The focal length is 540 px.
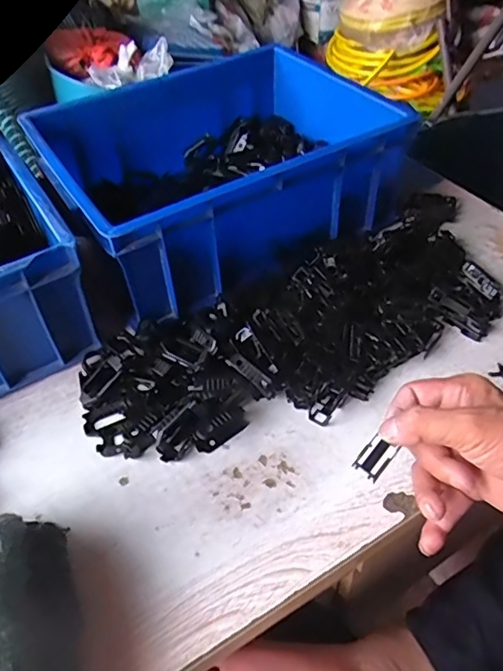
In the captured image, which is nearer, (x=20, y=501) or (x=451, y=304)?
(x=20, y=501)

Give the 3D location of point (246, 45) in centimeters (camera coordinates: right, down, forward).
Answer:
(-2.2, -130.6, 242.1)

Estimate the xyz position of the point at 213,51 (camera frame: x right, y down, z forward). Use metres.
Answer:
(-0.136, -0.999, 1.897)

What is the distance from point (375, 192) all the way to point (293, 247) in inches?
4.41

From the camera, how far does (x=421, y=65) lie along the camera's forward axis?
1978 mm

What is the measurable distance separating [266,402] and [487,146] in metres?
0.83

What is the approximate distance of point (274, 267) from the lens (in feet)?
1.78

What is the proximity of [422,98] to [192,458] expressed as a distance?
2.06 m

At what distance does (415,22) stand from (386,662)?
2072 mm

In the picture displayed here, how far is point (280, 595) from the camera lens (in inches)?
13.95

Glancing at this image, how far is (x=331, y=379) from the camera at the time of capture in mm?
449

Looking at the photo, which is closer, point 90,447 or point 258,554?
point 258,554

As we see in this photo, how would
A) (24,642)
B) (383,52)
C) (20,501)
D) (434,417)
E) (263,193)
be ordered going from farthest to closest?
(383,52) > (263,193) > (20,501) > (434,417) > (24,642)

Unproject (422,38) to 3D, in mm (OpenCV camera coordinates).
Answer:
(614, -1068, 1936)

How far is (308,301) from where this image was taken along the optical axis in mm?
490

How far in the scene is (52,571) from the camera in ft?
1.09

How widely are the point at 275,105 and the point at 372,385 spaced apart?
44.8 cm

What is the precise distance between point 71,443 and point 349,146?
362 mm

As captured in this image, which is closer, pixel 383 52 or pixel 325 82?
pixel 325 82

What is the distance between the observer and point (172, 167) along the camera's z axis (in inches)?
27.17

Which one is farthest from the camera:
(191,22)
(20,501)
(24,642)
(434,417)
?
(191,22)

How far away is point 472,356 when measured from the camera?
0.49 m

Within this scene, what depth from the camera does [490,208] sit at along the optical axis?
2.067 ft
